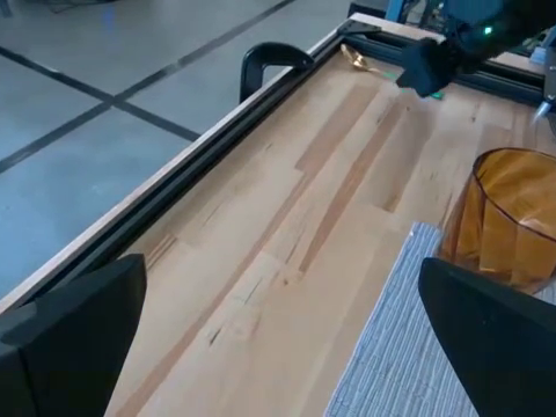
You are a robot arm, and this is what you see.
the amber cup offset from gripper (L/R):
Right: 7.6 inches.
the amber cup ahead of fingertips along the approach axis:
6.9 inches.
